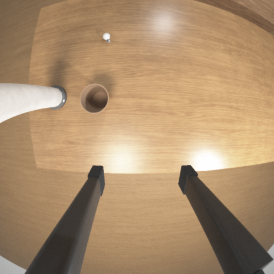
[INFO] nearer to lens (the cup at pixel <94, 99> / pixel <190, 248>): The cup at pixel <94, 99>
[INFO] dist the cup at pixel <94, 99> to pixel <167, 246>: 6 feet
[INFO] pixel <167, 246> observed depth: 5 feet
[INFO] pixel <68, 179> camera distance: 4 feet
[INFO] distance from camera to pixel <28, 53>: 3 feet
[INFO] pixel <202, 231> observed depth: 5 feet
